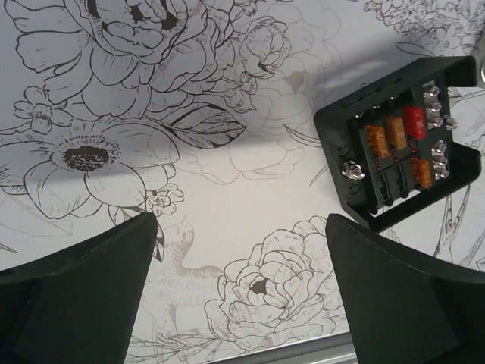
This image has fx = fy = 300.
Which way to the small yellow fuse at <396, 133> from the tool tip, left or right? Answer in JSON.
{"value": "right"}
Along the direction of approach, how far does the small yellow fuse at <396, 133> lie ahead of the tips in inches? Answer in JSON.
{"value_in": 1.9}
